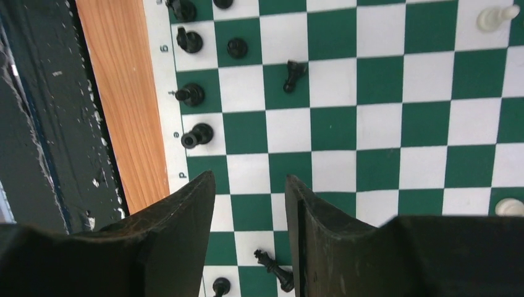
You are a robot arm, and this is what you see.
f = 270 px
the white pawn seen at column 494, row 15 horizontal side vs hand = right
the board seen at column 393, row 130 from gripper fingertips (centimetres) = 13.9
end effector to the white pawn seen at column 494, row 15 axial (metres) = 0.114
